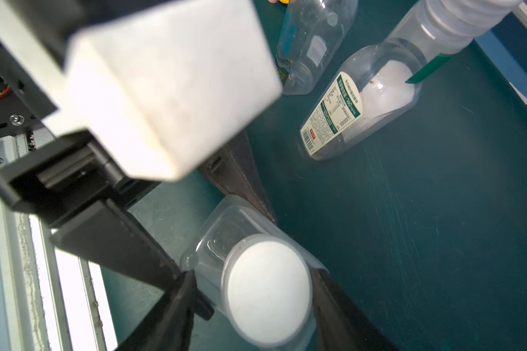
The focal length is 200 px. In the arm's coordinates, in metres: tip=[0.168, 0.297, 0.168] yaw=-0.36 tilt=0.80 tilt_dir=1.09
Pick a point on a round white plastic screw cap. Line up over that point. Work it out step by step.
Round white plastic screw cap: at (267, 293)
Where the gripper would land: (250, 283)
Error right in the image: about 0.006 m
Error up in the image: about -0.002 m
Image right, in the arm's axes = (cos(yaw), sin(yaw)) = (cos(-0.36), sin(-0.36)) = (0.936, -0.352)
Image up, in the arm's axes = (-sin(yaw), cos(yaw)) = (0.352, 0.936)
Move = error right * image right + error up * image up = 0.006 * (0.936, -0.352) + (-0.002) * (0.352, 0.936) = (0.005, -0.004) m
Target = tip + move = (0.168, 0.297) + (0.005, -0.004) = (0.173, 0.293) m
Distance to move = sqrt(0.005^2 + (-0.004)^2) = 0.006 m
Lined up before moving (within 0.02 m)? 0.006 < 0.02, so yes
